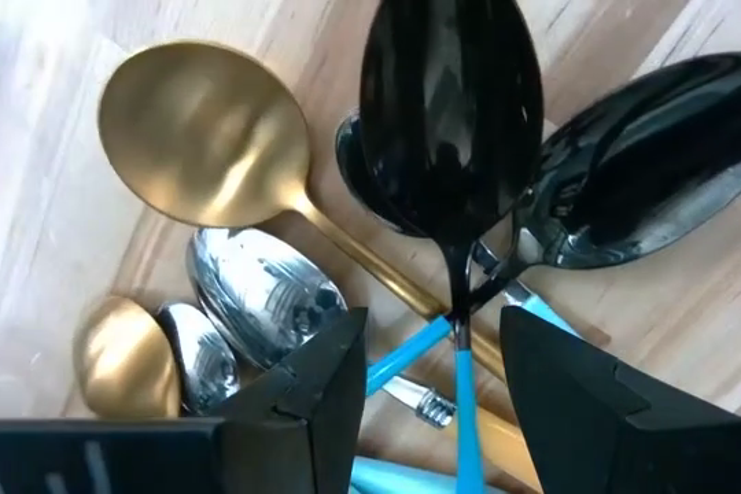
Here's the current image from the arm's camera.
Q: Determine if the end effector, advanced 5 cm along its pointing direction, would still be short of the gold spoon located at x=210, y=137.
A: no
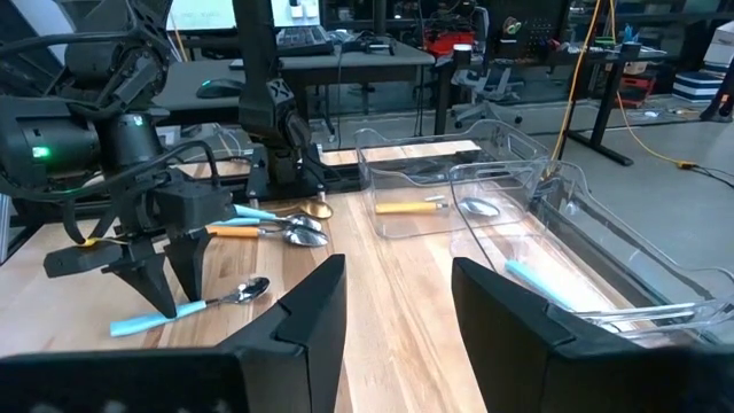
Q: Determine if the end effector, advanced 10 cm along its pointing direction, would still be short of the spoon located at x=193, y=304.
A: yes
